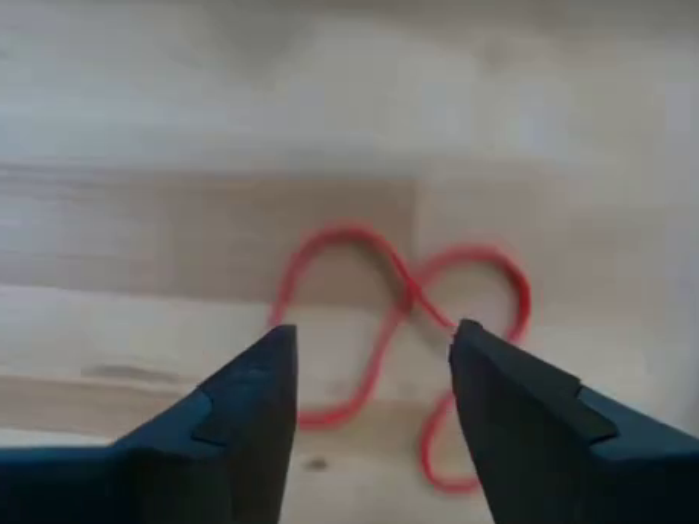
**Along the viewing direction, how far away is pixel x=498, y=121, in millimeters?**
About 123 millimeters

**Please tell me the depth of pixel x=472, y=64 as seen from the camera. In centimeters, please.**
About 12.0 centimeters

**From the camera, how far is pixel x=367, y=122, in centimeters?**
About 12.3 centimeters

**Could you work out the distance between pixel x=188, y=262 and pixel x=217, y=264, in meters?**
About 0.008 meters

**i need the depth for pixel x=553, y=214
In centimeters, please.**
About 12.9 centimeters

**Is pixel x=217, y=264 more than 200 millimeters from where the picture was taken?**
No

